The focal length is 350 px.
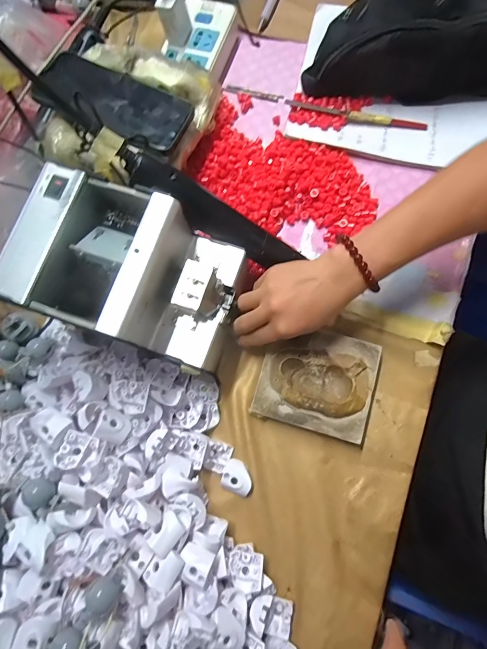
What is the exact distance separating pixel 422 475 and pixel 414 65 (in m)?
0.493

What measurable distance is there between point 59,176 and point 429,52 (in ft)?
1.403

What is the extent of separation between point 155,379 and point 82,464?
101 millimetres

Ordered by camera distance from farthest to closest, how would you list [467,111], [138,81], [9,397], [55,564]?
[467,111] > [138,81] > [9,397] > [55,564]

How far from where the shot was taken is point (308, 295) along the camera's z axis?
1.032 ft

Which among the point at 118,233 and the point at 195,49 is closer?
the point at 118,233

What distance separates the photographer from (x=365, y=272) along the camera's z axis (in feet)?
1.000

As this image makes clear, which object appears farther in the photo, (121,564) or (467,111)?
(467,111)

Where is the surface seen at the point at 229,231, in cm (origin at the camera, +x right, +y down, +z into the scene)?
(-1.4, -9.3, 34.9)

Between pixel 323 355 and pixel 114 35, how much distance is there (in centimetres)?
56.9

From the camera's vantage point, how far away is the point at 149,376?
0.363 m

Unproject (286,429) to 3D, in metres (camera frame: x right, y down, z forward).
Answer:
(0.047, 0.114, 0.380)

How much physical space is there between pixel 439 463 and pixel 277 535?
22.4 cm

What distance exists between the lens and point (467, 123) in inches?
17.86

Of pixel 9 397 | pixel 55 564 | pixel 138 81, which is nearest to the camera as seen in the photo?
pixel 55 564

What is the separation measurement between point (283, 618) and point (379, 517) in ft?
0.443

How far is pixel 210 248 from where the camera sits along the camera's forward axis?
347 mm

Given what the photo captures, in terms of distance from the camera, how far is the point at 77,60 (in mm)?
411

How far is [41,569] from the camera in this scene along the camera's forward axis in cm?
28.8

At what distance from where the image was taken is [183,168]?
1.380 ft

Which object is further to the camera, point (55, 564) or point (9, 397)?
point (9, 397)

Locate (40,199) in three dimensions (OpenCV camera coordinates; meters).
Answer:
(-0.173, -0.107, 0.297)

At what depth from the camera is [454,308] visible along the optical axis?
0.390 metres
